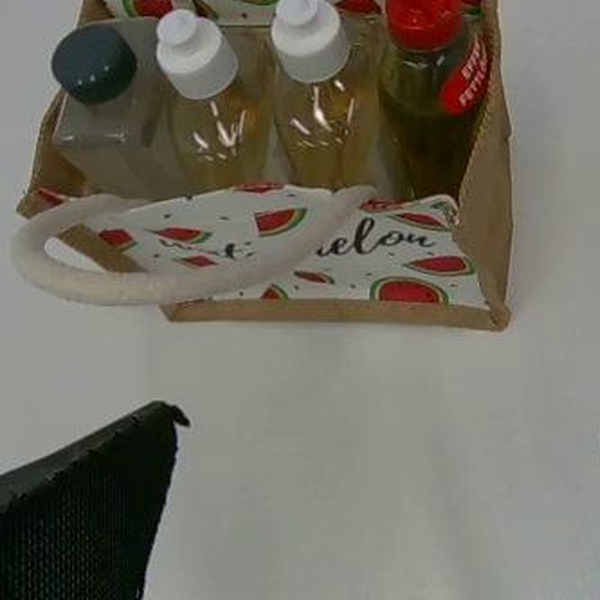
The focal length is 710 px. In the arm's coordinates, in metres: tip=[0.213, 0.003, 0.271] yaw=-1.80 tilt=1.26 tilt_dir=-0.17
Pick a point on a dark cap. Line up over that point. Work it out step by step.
Dark cap: pixel (92, 60)
Going straight down, the gripper lands at: (474, 529)
Error right in the picture ~ -0.150 m
Error up in the picture ~ 0.187 m
Picture right, in the arm's axes = (cos(yaw), sin(yaw)) = (cos(-1.80), sin(-1.80)) = (-0.227, -0.974)
Picture up, in the arm's axes = (-sin(yaw), cos(yaw)) = (0.974, -0.227)
Move = error right * picture right + error up * picture up = -0.150 * (-0.227, -0.974) + 0.187 * (0.974, -0.227) = (0.216, 0.104) m
Target = tip + move = (0.213, 0.003) + (0.216, 0.104) = (0.429, 0.107) m
Distance to move = sqrt(0.216**2 + 0.104**2) = 0.240 m
Lined up before the move (within 0.02 m)? 0.240 >= 0.02, so no
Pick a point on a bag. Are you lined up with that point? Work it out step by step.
Bag: pixel (281, 253)
Going straight down, the gripper lands at: (474, 529)
Error right in the picture ~ -0.048 m
Error up in the picture ~ 0.073 m
Picture right, in the arm's axes = (cos(yaw), sin(yaw)) = (cos(-1.80), sin(-1.80)) = (-0.227, -0.974)
Picture up, in the arm's axes = (-sin(yaw), cos(yaw)) = (0.974, -0.227)
Move = error right * picture right + error up * picture up = -0.048 * (-0.227, -0.974) + 0.073 * (0.974, -0.227) = (0.082, 0.030) m
Target = tip + move = (0.213, 0.003) + (0.082, 0.030) = (0.295, 0.033) m
Distance to move = sqrt(0.082**2 + 0.030**2) = 0.087 m
Lined up (within 0.02 m)? 0.087 >= 0.02, so no
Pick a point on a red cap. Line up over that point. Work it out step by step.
Red cap: pixel (426, 9)
Going straight down, the gripper lands at: (474, 529)
Error right in the picture ~ 0.002 m
Error up in the picture ~ 0.171 m
Picture right, in the arm's axes = (cos(yaw), sin(yaw)) = (cos(-1.80), sin(-1.80)) = (-0.227, -0.974)
Picture up, in the arm's axes = (-sin(yaw), cos(yaw)) = (0.974, -0.227)
Move = error right * picture right + error up * picture up = 0.002 * (-0.227, -0.974) + 0.171 * (0.974, -0.227) = (0.166, -0.041) m
Target = tip + move = (0.213, 0.003) + (0.166, -0.041) = (0.379, -0.038) m
Distance to move = sqrt(0.166**2 + (-0.041)**2) = 0.171 m
Lined up before the move (within 0.02 m)? 0.171 >= 0.02, so no
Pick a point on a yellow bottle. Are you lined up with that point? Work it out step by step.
Yellow bottle: pixel (217, 72)
Going straight down, the gripper lands at: (474, 529)
Error right in the picture ~ -0.094 m
Error up in the picture ~ 0.179 m
Picture right, in the arm's axes = (cos(yaw), sin(yaw)) = (cos(-1.80), sin(-1.80)) = (-0.227, -0.974)
Picture up, in the arm's axes = (-sin(yaw), cos(yaw)) = (0.974, -0.227)
Move = error right * picture right + error up * picture up = -0.094 * (-0.227, -0.974) + 0.179 * (0.974, -0.227) = (0.196, 0.051) m
Target = tip + move = (0.213, 0.003) + (0.196, 0.051) = (0.409, 0.054) m
Distance to move = sqrt(0.196**2 + 0.051**2) = 0.203 m
Lined up (within 0.02 m)? 0.203 >= 0.02, so no
